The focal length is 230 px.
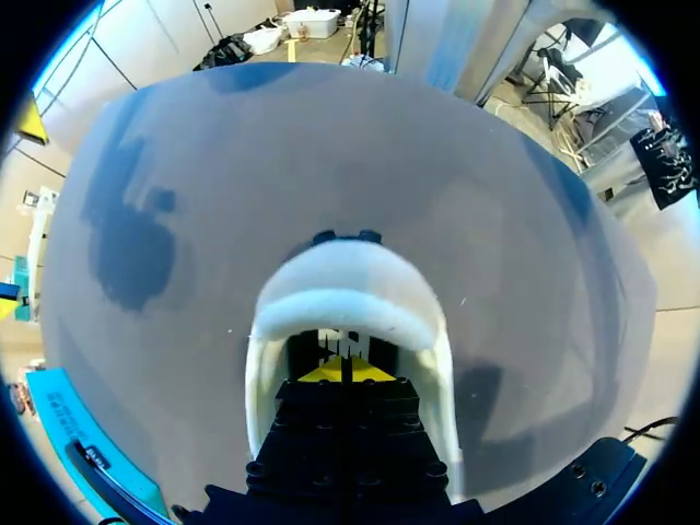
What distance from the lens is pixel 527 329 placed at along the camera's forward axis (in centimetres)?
15.9

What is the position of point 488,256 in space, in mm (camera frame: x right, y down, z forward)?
(117, -9, 168)

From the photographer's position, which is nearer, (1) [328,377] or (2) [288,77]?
(1) [328,377]

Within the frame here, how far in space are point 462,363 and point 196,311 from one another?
0.732 ft

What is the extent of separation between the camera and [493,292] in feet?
0.538

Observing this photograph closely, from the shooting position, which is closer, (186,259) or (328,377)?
(328,377)

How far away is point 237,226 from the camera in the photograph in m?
0.172

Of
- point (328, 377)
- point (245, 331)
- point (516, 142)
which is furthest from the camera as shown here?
point (516, 142)

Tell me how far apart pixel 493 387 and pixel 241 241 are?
249 mm

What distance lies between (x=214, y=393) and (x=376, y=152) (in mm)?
251

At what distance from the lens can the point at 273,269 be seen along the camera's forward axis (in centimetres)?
16.8

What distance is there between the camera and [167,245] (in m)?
0.171

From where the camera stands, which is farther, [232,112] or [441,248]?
[232,112]

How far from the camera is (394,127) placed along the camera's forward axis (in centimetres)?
18.4

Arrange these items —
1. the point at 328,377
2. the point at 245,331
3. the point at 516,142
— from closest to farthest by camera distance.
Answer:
the point at 328,377 < the point at 245,331 < the point at 516,142

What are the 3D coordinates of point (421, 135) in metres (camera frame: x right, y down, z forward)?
(0.069, -0.124, 0.183)

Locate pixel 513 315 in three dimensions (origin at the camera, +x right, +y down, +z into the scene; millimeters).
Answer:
(144, 42, 161)

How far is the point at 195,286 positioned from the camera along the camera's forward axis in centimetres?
16.6

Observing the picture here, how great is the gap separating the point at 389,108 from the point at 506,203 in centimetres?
14.6

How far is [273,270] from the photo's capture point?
167 millimetres

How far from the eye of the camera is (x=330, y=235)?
16.8 cm

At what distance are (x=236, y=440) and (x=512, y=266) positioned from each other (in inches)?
11.51

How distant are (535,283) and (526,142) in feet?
0.566
